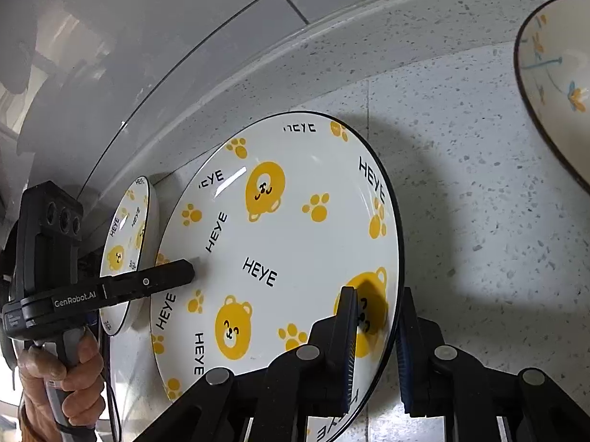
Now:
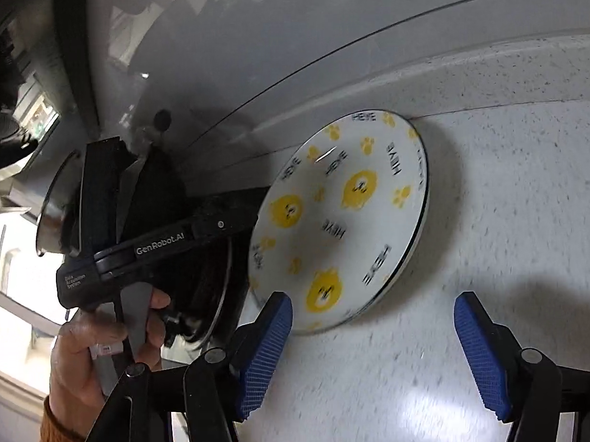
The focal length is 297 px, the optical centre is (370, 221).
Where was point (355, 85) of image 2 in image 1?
[139, 153]
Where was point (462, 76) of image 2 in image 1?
[185, 132]
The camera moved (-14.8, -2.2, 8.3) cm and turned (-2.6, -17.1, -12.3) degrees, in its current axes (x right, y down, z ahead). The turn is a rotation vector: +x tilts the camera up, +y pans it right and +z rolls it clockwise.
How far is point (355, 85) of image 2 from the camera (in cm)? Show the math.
Same point in image 1: (139, 153)
Lens distortion: too large to triangulate
Estimated depth ≈ 24.6 cm
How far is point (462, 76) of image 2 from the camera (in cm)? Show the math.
Same point in image 1: (185, 132)
Lens distortion: too large to triangulate
Estimated depth ≈ 19.3 cm
